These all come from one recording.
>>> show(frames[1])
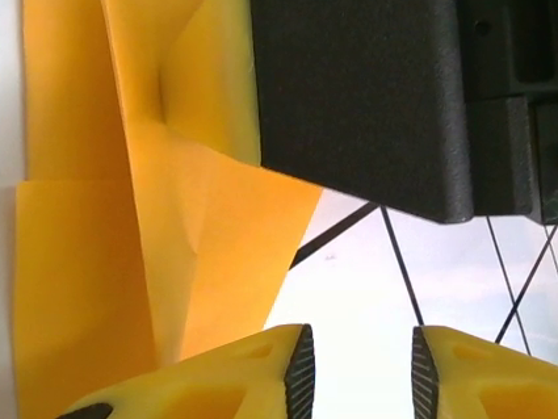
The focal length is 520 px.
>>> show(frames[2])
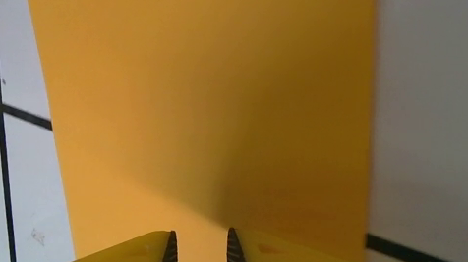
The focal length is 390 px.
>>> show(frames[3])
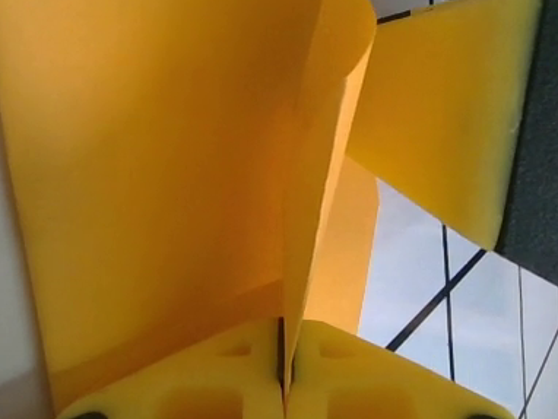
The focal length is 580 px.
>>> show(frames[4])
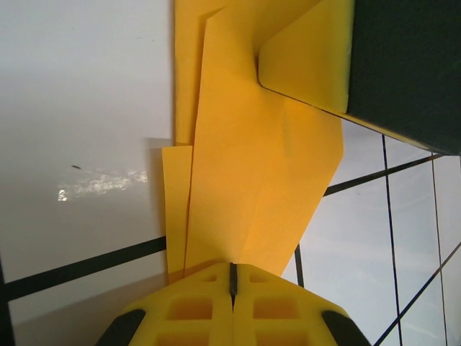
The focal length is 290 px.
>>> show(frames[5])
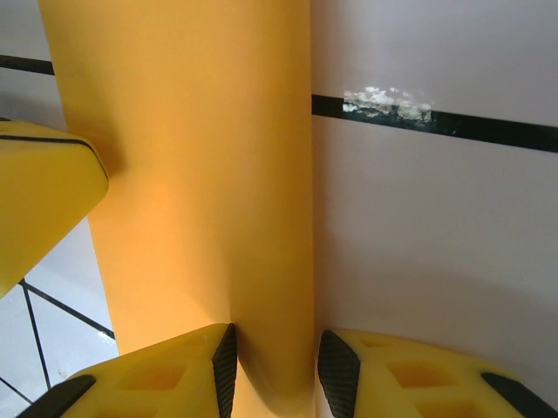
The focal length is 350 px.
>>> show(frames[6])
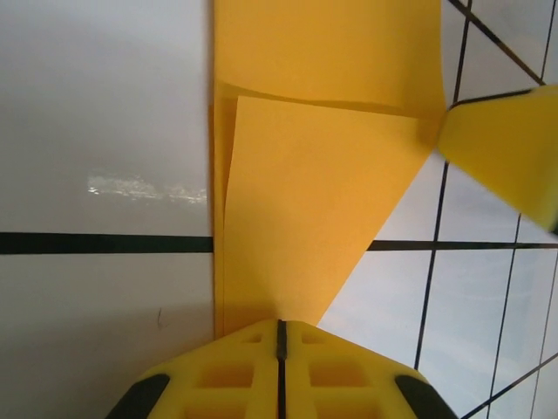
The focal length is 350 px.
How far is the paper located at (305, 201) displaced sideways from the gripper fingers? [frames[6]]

That's 7mm right.

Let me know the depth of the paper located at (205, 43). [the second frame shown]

91mm or so.

